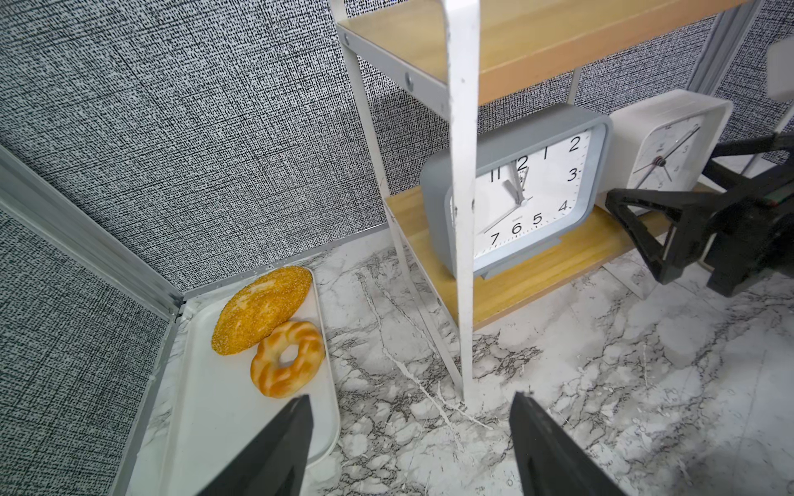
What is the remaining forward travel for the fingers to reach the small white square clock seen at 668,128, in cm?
18 cm in the pointing direction.
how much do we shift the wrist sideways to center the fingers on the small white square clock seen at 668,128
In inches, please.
My estimate is 8 in right.
